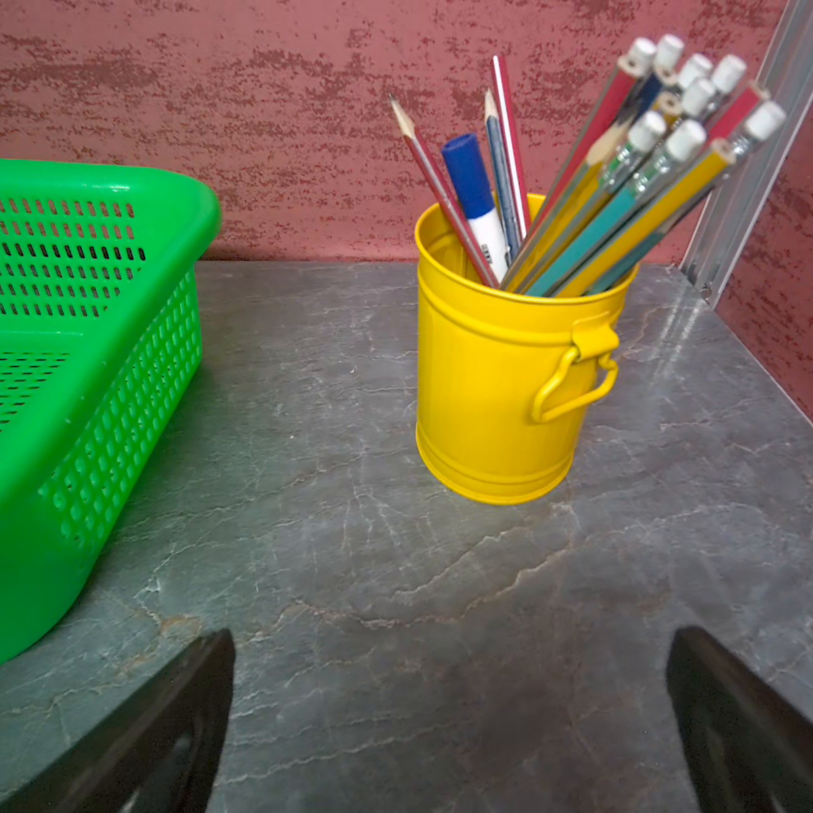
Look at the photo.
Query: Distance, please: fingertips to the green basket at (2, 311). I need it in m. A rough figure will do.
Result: 0.37
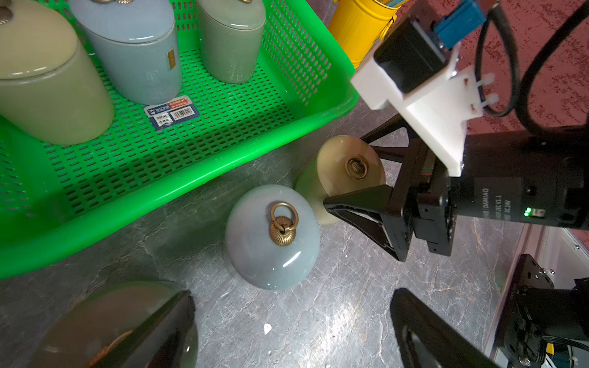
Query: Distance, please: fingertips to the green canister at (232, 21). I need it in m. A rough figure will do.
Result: 0.27
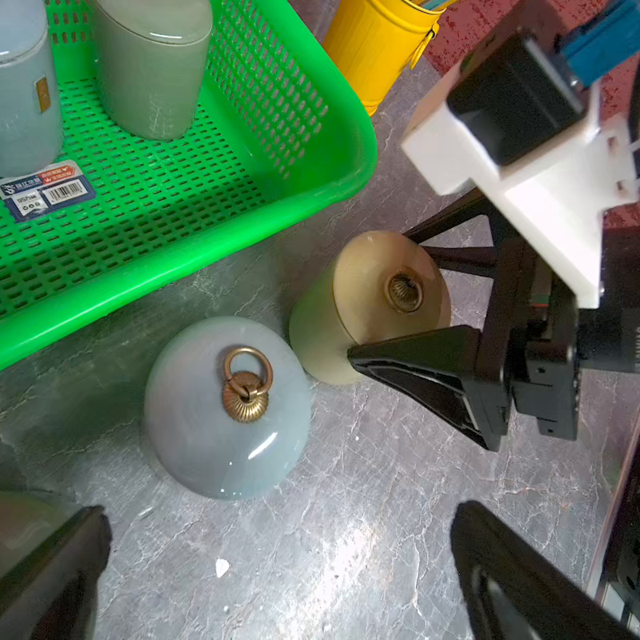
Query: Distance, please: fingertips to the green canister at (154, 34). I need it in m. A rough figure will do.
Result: 0.27
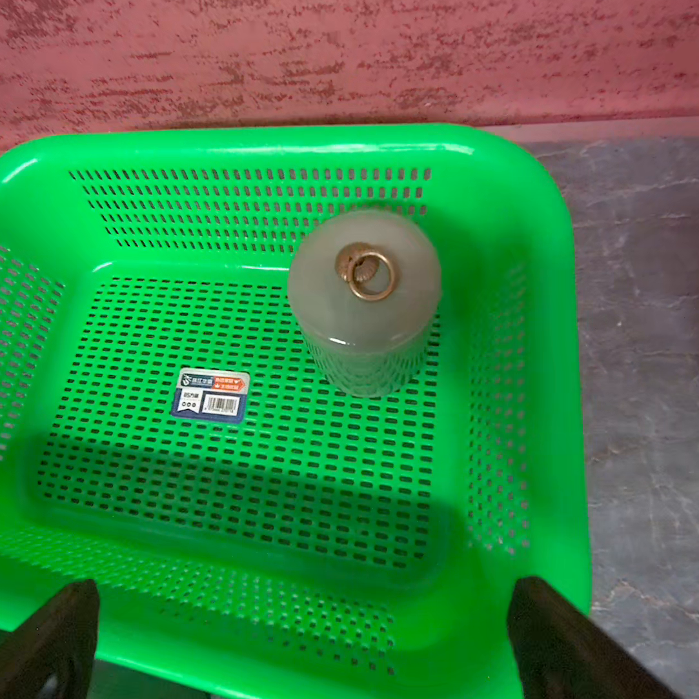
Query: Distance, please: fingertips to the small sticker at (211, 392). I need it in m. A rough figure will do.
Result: 0.23
